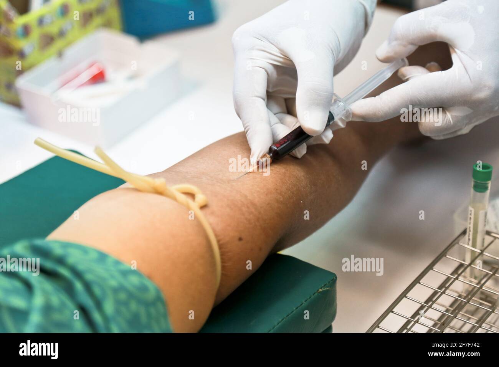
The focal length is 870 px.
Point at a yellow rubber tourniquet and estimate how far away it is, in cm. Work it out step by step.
Pixel: (145, 187)
Opposite edges: (37, 138), (217, 242)
Size in pixels = sqrt((217 - 37)**2 + (242 - 138)**2) = 208 px
Physical size ~ 14.5 cm
Distance = focal length * physical size / size in pixels = 870 * 14.5 / 208 = 60.6 cm
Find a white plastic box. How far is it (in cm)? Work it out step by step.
Pixel: (104, 111)
Opposite edges: (23, 106), (177, 70)
Size in pixels = sqrt((177 - 23)**2 + (106 - 70)**2) = 158 px
Physical size ~ 17.2 cm
Distance = focal length * physical size / size in pixels = 870 * 17.2 / 158 = 94.7 cm
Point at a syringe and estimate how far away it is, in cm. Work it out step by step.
Pixel: (334, 116)
Opposite edges: (240, 176), (406, 61)
Size in pixels = sqrt((406 - 240)**2 + (176 - 61)**2) = 202 px
Physical size ~ 16.0 cm
Distance = focal length * physical size / size in pixels = 870 * 16.0 / 202 = 68.9 cm
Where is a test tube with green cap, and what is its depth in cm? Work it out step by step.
Pixel: (477, 212)
Opposite edges: (470, 276), (483, 162)
Size in pixels = sqrt((483 - 470)**2 + (276 - 162)**2) = 115 px
Physical size ~ 9.0 cm
Distance = focal length * physical size / size in pixels = 870 * 9.0 / 115 = 68.1 cm
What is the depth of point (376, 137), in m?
0.789
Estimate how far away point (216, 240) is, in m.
0.606
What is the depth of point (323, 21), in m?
0.709
